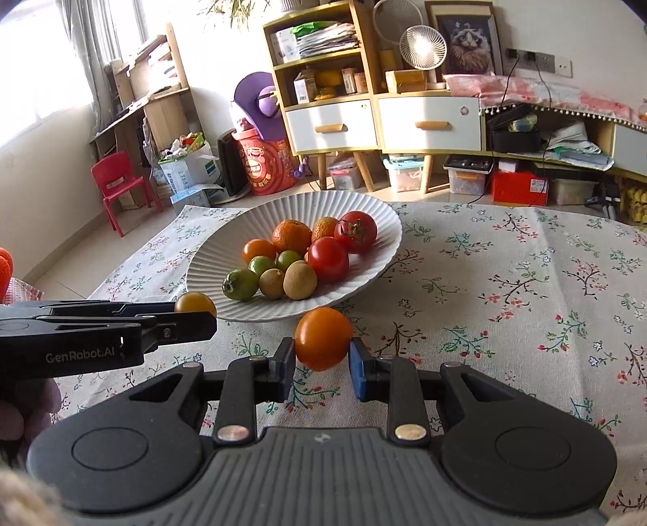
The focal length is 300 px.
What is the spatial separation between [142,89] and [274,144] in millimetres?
1444

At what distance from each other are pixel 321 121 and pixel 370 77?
0.872 ft

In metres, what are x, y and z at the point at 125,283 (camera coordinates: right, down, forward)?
(-0.291, 0.012, 0.380)

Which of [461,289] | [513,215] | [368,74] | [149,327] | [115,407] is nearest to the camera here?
[115,407]

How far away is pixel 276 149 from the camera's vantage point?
1314 mm

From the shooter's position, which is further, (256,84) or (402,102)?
(256,84)

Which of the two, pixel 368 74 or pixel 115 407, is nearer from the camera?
pixel 115 407

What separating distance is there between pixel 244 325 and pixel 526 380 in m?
0.226

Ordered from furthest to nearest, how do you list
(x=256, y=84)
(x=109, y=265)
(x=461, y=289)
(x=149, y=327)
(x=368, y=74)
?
(x=109, y=265)
(x=256, y=84)
(x=368, y=74)
(x=461, y=289)
(x=149, y=327)

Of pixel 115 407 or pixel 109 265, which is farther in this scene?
pixel 109 265

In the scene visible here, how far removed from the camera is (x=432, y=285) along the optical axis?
0.816 ft

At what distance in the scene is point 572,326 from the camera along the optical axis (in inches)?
6.58

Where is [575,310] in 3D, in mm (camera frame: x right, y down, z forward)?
(205, 29, 177)

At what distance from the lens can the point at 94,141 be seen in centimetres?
173.4

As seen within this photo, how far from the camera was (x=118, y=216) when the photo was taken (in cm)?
197.0

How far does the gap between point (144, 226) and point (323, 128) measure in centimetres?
120.6

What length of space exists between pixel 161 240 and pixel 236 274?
1.033ft

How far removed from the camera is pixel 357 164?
118.4 centimetres

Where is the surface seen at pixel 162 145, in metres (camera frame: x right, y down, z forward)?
(-0.941, -0.771, 1.493)

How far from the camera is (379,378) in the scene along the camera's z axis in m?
0.094

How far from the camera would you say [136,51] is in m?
1.377

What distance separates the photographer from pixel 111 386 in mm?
228

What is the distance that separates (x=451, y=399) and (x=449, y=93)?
3.470 ft
